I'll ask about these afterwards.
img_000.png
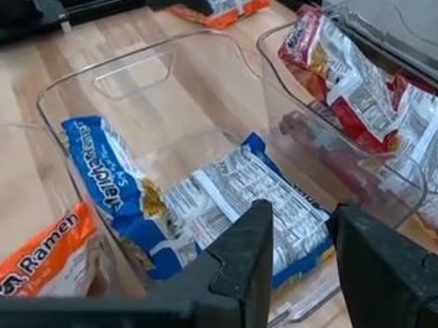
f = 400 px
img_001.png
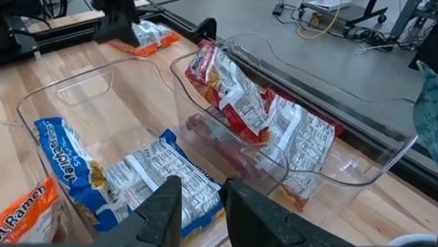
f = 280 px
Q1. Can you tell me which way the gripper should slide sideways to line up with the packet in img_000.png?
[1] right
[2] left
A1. 2

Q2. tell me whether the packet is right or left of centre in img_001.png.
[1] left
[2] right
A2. 1

